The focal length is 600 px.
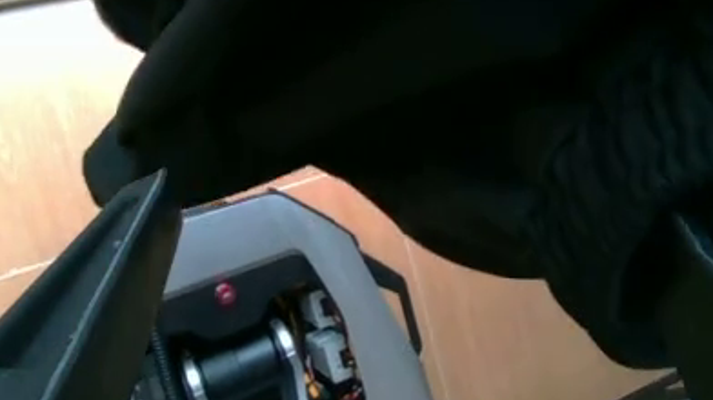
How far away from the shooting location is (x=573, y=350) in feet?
4.93

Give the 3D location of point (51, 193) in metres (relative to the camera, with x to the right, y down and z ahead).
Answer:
(-0.522, -0.011, 1.015)

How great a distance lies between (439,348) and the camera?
1.34 meters

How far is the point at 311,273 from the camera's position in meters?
0.94

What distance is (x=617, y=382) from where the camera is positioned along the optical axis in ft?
5.13

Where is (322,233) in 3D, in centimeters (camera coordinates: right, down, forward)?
(-5.4, 5.4, 95.1)

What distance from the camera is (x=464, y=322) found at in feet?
4.49

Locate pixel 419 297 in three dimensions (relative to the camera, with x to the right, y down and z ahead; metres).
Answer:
(0.139, 0.216, 1.314)

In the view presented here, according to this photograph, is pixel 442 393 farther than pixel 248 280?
Yes

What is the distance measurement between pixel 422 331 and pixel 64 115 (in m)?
0.84

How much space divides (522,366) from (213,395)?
828 mm

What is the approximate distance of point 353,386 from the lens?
1.02 metres

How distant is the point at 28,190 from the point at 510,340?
42.45 inches

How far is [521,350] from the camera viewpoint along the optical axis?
56.50 inches

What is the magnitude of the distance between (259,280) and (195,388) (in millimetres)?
191

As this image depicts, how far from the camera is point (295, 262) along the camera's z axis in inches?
36.60

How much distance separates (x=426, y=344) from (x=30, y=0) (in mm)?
1018

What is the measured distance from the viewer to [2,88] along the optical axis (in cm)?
98.5

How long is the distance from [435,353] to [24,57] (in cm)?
99.9

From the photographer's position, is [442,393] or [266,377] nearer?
[266,377]
